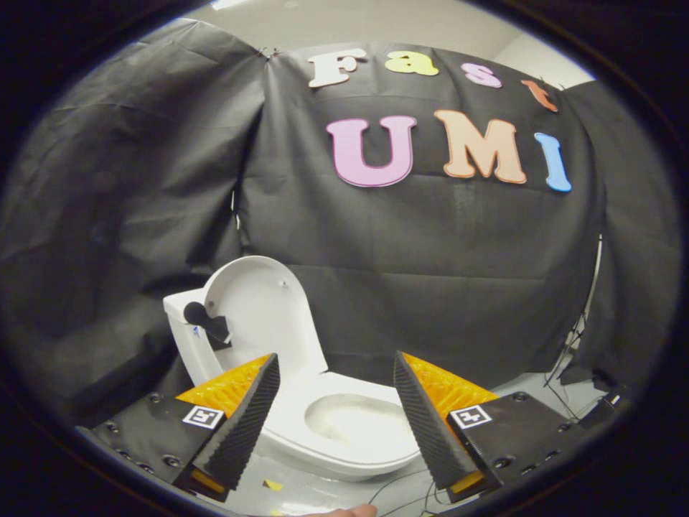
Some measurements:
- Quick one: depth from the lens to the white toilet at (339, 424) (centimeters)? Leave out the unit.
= 46.9
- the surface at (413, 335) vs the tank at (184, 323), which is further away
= surface at (413, 335)
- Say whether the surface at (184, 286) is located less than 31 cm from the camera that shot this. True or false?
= false
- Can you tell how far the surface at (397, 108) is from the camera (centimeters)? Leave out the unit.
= 67.1
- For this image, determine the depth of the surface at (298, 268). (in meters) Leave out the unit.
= 0.825
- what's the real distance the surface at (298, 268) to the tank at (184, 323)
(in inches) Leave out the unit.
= 19.8
